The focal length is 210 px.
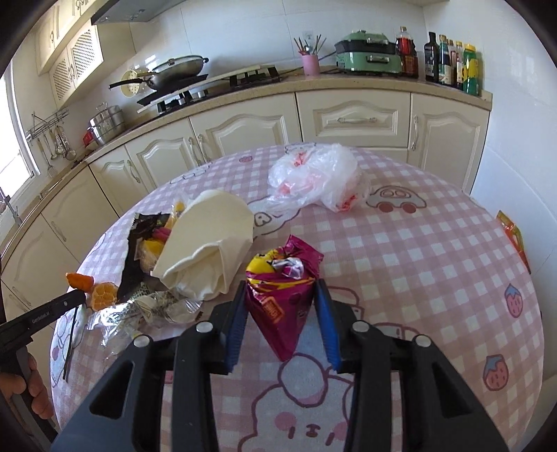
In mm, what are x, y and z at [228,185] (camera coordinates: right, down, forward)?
(-72, -64, 285)

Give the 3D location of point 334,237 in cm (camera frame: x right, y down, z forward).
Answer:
(4.7, 0.4, 18.5)

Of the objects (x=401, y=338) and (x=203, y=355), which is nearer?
(x=203, y=355)

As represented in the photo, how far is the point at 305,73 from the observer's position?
861 millimetres

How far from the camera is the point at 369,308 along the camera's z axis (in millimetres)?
132

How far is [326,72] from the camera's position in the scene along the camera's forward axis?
0.858 m

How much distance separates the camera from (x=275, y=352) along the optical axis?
0.350 ft

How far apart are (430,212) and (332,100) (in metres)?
0.596

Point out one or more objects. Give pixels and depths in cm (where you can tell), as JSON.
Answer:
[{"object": "round desk", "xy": [418, 250], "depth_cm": 15.4}, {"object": "magenta snack bag", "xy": [282, 296], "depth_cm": 10.2}, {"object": "crumpled clear plastic bag", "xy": [317, 177]}, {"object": "cream paper wrapper", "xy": [209, 243], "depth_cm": 13.3}]

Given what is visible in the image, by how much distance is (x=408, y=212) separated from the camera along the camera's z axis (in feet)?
0.616

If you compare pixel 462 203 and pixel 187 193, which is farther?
pixel 187 193

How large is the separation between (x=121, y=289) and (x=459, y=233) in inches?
13.13

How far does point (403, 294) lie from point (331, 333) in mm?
89

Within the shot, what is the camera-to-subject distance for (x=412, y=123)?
0.595 metres

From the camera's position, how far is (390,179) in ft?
0.753

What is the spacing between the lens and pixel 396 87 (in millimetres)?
517

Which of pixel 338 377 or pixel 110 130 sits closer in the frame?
pixel 338 377

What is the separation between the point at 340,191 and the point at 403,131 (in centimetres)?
68.7
